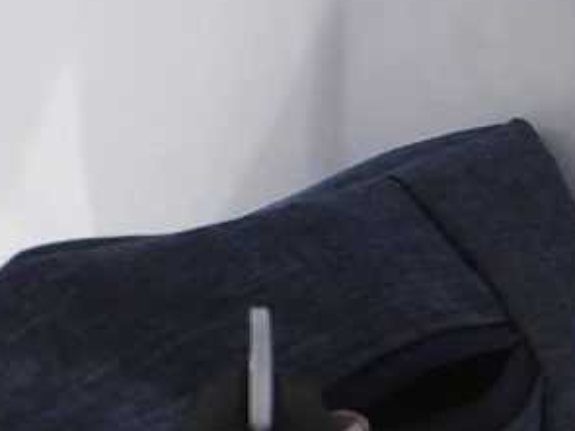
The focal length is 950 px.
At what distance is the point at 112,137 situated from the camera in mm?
462

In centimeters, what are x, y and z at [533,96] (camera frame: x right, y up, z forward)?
(7.5, 3.6, 29.8)

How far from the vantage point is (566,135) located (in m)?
0.290

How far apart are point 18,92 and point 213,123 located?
0.170 meters

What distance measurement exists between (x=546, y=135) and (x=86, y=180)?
25.5cm

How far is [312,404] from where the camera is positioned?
109 millimetres

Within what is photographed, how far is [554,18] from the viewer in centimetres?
29.2

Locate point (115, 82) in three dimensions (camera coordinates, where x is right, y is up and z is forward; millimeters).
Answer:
(-82, 64, 460)

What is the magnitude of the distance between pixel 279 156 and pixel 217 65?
2.20 inches

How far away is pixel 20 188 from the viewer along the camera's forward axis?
20.66 inches

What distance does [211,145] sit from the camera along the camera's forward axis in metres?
0.409

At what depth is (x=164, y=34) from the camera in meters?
0.433

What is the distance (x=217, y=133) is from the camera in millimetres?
407

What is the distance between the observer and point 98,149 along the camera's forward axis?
0.470 metres

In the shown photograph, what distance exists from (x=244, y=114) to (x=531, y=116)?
134 millimetres

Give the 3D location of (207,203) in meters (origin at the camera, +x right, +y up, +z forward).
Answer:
(-0.034, 0.005, 0.411)

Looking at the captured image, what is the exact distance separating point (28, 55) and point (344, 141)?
0.240 metres
